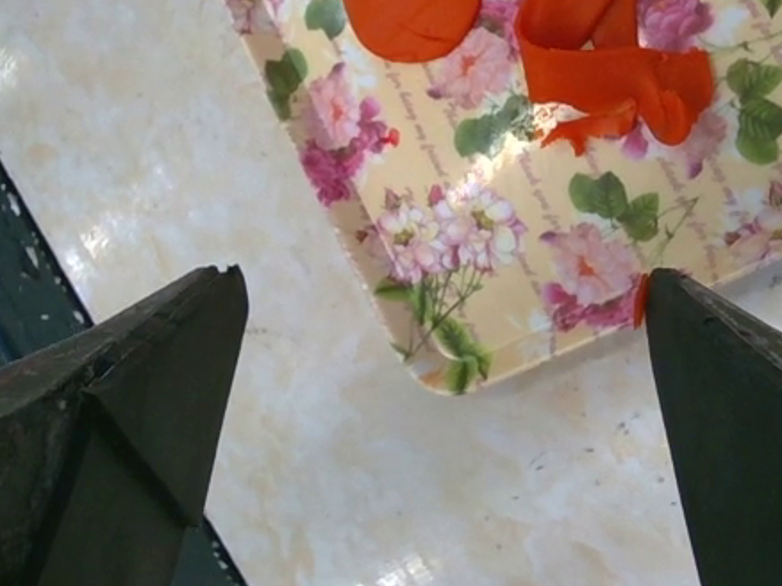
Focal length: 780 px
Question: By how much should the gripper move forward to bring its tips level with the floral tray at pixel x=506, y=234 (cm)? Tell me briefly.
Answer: Looks like 10.4cm.

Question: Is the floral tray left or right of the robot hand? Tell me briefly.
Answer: Right, as far as I can tell.

